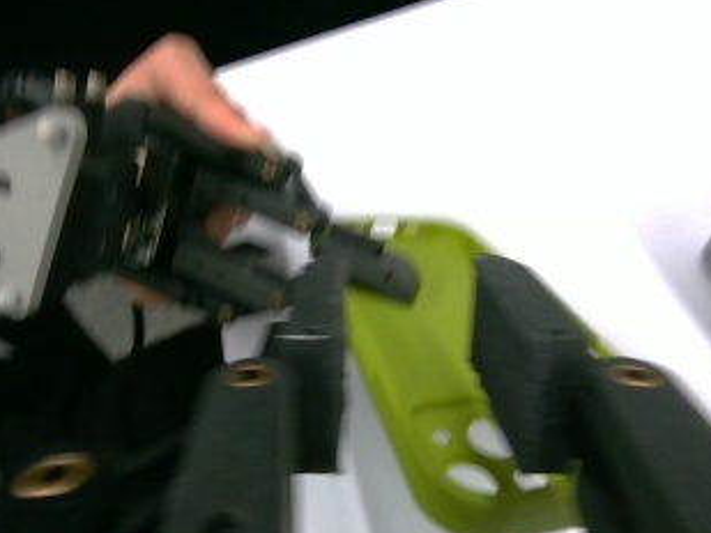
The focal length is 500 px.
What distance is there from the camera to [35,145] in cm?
13.6

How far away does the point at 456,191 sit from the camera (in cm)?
31.3

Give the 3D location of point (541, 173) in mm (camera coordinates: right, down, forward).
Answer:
(116, -58, 307)

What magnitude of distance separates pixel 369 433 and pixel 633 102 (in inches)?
10.59

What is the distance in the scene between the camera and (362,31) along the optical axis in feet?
1.41

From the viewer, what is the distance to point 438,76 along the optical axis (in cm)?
37.6

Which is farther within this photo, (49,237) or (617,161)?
(617,161)

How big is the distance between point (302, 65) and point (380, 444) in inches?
12.46

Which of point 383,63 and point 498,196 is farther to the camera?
point 383,63

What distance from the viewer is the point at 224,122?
175 mm

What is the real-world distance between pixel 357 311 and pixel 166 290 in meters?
0.08

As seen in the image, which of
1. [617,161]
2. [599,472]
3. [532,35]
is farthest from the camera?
[532,35]

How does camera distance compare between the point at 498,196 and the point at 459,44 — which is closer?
the point at 498,196

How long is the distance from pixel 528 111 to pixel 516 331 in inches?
11.81

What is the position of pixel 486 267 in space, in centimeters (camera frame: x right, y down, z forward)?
(2.6, 0.0, 9.7)

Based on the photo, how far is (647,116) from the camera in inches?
12.28

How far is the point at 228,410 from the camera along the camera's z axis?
63 mm

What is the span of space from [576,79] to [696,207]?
0.13m

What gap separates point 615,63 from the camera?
343 mm

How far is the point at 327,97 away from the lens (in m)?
0.39

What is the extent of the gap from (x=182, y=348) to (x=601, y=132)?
34.2 cm

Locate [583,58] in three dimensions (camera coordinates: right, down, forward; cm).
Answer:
(16.4, -15.0, 35.3)

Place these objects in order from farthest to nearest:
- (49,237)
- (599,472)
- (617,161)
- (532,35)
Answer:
(532,35), (617,161), (49,237), (599,472)
